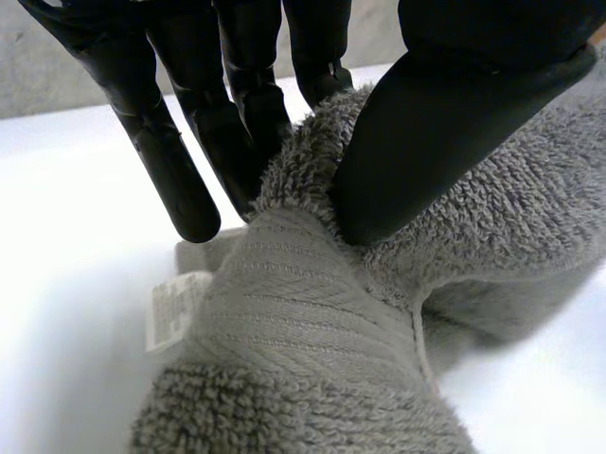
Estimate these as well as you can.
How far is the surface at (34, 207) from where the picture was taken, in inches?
13.6 in
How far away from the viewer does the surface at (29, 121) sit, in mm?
510 mm
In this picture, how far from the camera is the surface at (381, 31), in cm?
81.7 cm
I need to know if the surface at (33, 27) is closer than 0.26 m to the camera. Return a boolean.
false
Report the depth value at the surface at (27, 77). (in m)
0.507 m
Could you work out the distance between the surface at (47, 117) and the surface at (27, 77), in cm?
5.6 cm
